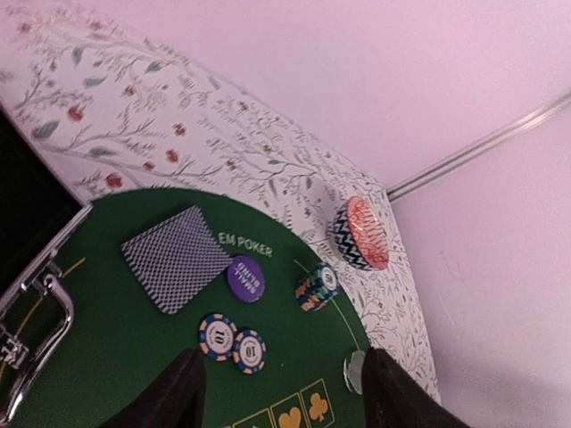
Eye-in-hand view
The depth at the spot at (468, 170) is sixty-nine centimetres.
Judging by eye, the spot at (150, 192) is twenty-five centimetres from the camera.
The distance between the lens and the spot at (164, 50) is thirty-four centimetres.
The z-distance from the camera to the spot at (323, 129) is fifty-six centimetres.
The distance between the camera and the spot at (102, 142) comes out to twenty-three centimetres.
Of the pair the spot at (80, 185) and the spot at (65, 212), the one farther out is the spot at (80, 185).
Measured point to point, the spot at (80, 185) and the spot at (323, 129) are forty-five centimetres apart.
